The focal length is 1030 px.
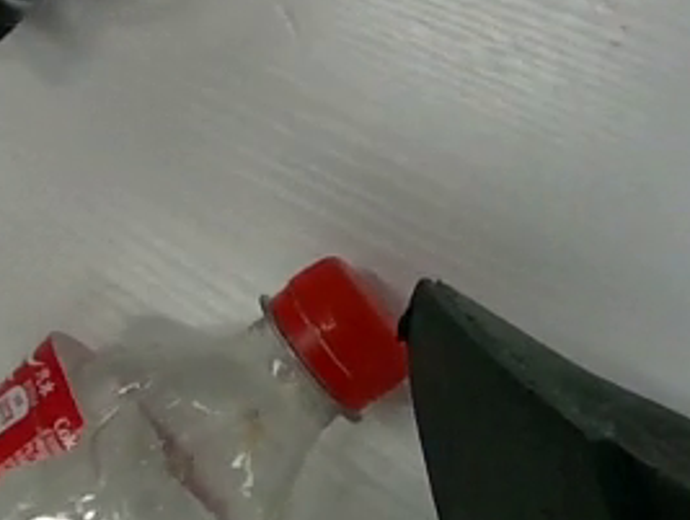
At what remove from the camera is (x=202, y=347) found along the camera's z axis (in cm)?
24.1

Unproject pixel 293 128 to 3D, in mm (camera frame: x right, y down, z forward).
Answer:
(-12, -30, 233)

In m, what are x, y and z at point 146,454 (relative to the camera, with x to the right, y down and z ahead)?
(-0.038, 0.037, 0.197)

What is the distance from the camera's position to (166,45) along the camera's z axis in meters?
0.243

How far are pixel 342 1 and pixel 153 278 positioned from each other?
79mm

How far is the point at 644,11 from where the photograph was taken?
8.30 inches

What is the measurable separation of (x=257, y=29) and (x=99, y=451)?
0.102 meters

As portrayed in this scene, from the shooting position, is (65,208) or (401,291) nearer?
(401,291)

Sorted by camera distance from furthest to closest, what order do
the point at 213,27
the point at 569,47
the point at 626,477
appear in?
the point at 213,27, the point at 569,47, the point at 626,477

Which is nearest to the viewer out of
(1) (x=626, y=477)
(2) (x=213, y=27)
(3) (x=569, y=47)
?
(1) (x=626, y=477)

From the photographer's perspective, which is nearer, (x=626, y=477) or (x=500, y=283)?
(x=626, y=477)

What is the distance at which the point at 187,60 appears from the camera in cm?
24.1

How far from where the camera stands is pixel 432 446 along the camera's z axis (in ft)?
0.473

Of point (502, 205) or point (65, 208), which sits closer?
point (502, 205)

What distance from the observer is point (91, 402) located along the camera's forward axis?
7.81 inches

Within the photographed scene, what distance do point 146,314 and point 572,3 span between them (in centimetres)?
11.9

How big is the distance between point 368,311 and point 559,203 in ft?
0.150

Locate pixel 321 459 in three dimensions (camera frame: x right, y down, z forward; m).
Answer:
(-0.006, 0.044, 0.235)

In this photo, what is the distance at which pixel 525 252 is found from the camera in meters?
0.220

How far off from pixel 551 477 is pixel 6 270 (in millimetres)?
191

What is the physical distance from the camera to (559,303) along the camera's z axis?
8.58 inches

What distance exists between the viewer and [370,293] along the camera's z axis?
0.229 metres

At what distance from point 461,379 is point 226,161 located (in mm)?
124
